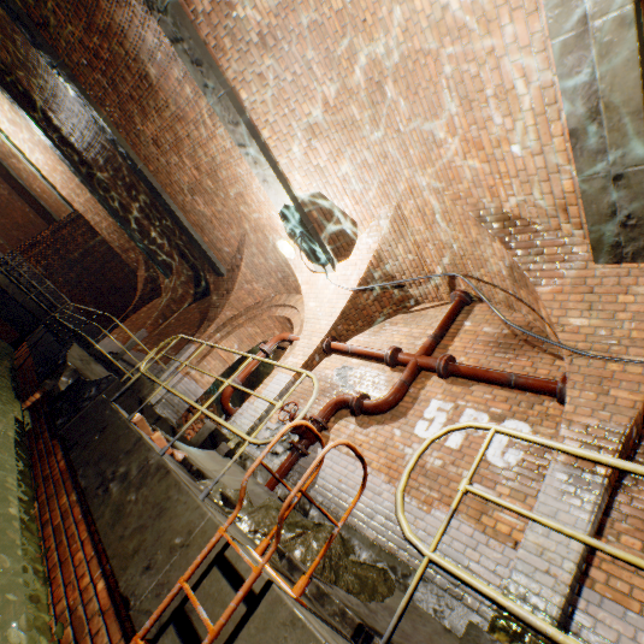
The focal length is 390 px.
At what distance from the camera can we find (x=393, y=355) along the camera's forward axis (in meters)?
6.26

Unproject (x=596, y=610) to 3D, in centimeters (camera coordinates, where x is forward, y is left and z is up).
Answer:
(297, -216, -227)

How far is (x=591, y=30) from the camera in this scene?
2.97 metres

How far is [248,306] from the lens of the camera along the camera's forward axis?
453 inches

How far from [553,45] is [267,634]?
4573 mm

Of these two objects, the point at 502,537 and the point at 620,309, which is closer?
the point at 502,537

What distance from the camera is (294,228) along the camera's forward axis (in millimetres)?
7483

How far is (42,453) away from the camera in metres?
5.24

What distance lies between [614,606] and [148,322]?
15.8 metres

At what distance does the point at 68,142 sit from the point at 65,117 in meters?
1.06

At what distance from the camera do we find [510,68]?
12.1 ft

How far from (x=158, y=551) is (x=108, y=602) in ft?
1.50

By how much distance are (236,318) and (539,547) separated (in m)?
9.34

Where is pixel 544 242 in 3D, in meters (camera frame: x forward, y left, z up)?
(4.62, -2.71, 0.96)

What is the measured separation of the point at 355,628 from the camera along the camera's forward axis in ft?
7.98

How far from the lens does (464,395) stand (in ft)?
17.0

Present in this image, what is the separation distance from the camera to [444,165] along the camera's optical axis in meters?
5.07

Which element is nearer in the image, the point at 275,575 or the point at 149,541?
the point at 275,575

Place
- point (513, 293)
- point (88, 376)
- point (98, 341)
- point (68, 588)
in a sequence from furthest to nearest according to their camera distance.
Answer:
point (98, 341) > point (88, 376) > point (513, 293) > point (68, 588)

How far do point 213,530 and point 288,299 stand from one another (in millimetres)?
8123

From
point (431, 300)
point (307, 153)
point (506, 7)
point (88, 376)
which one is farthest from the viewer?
point (88, 376)

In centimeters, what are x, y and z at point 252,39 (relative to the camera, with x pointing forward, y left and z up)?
(541, 97, 394)

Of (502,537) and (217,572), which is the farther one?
(502,537)
